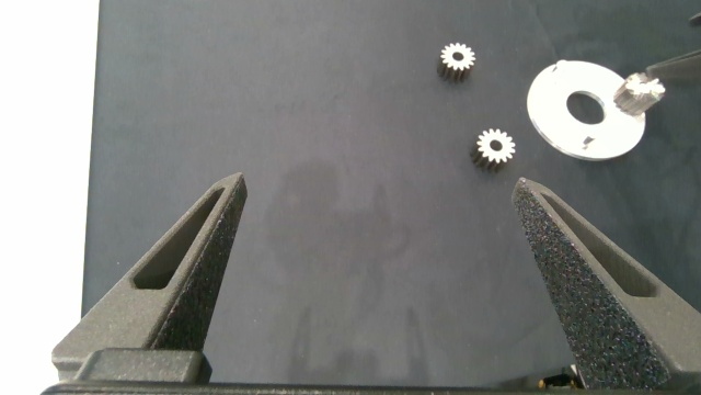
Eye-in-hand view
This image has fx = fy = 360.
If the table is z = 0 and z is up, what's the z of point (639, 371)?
11.7 inches
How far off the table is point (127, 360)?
12.1 inches
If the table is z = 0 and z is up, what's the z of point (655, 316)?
11.8 inches
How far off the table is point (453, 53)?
0.9 inches
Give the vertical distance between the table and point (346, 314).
0.0 inches
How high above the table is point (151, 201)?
0.0 inches
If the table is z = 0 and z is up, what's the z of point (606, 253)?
11.2 inches
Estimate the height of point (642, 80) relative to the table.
1.5 inches
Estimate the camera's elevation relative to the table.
14.7 inches
